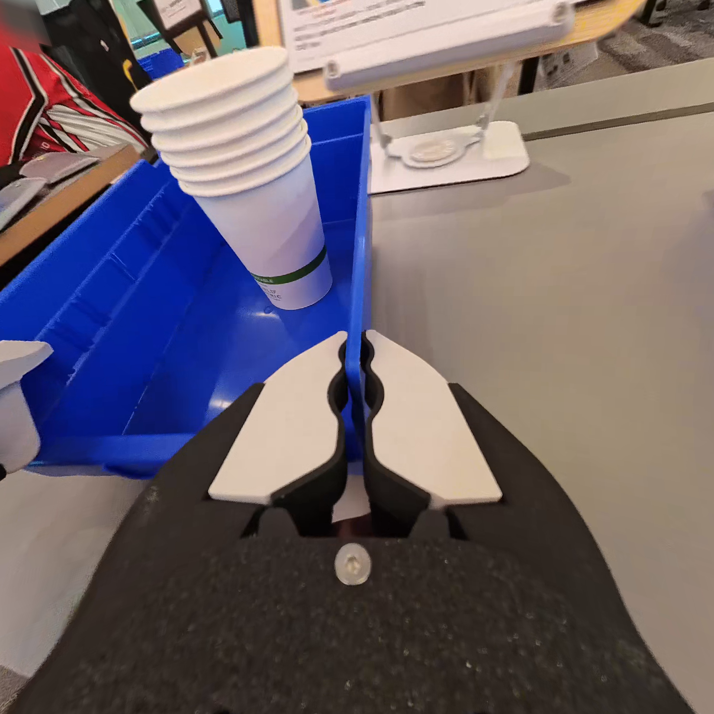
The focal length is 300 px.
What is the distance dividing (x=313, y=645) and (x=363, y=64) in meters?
0.385

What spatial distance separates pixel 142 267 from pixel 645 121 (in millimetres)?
588

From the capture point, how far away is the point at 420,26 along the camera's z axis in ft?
0.873

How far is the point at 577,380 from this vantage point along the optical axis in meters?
0.195

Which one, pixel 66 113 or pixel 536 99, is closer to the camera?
pixel 536 99

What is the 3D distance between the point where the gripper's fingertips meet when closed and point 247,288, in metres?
0.199

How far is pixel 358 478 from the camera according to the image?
0.612 feet

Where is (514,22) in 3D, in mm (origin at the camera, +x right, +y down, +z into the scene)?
(128, -271, 243)

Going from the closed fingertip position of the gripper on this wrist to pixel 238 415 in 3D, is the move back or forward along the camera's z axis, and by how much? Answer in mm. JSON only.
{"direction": "back", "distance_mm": 61}

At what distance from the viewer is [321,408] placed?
8.5cm

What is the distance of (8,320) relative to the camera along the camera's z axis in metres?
0.171

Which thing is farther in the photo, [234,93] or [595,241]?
[595,241]

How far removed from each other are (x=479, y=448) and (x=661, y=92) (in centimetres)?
62.3

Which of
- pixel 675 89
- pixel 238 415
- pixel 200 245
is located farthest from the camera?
pixel 675 89

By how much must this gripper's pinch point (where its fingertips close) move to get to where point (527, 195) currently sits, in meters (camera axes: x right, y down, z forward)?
(0.186, -0.167, 0.183)

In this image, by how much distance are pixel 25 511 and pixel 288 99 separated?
33.4 centimetres

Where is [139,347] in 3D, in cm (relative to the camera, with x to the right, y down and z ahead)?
(-17.7, -0.7, 24.3)

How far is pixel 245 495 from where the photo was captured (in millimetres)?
63

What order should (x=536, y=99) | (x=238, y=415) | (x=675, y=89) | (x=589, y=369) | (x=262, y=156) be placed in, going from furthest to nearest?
(x=536, y=99) > (x=675, y=89) > (x=589, y=369) > (x=262, y=156) > (x=238, y=415)

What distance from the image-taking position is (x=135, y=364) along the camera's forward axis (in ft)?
0.782

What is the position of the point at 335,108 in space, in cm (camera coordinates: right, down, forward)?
(-1.8, -21.4, 25.7)

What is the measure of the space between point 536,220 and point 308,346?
0.849ft

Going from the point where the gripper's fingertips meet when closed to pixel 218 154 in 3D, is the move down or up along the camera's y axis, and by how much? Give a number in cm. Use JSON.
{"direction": "up", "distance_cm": 9.9}

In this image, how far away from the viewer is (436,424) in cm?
8.0

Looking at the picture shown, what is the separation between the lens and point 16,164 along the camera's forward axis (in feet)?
2.309

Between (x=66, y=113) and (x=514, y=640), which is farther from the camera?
(x=66, y=113)

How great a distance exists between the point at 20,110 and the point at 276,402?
1272 millimetres
